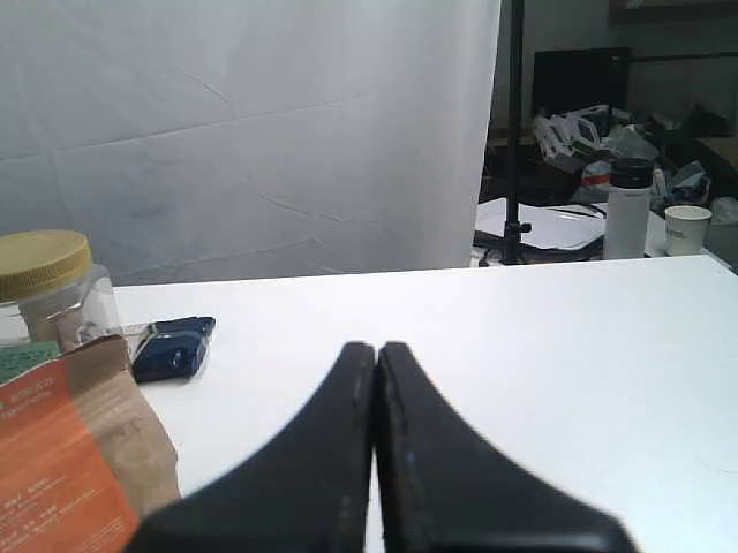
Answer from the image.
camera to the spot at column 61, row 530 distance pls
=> 221 mm
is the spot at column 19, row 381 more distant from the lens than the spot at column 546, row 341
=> nope
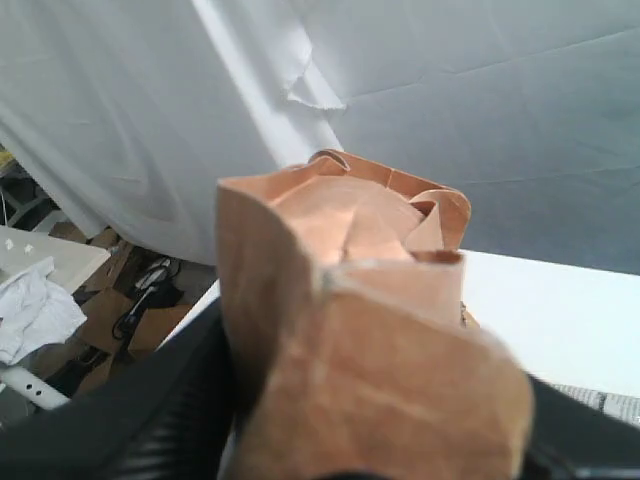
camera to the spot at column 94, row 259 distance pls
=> 1341 mm
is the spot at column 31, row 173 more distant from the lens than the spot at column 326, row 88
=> yep
